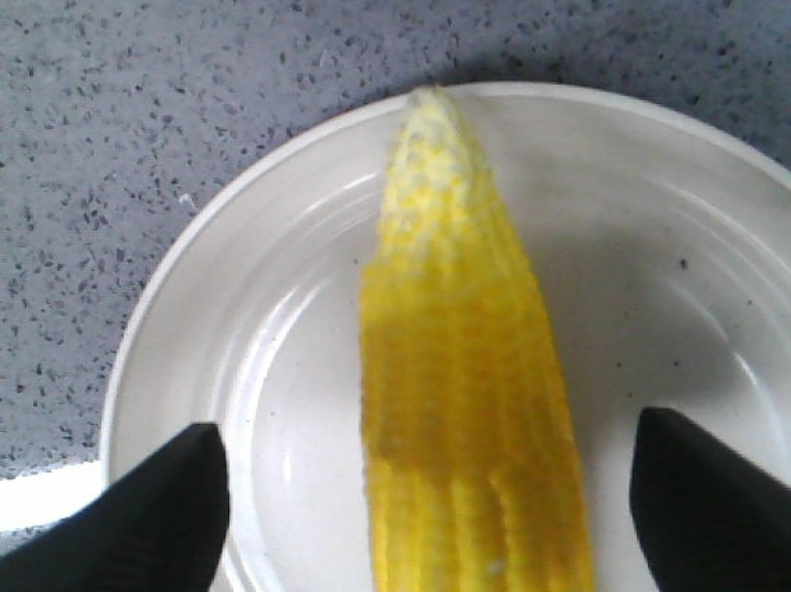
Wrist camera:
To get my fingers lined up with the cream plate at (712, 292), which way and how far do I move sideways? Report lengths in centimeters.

right: 6.8 cm

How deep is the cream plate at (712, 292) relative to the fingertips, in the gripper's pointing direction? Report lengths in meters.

0.051 m

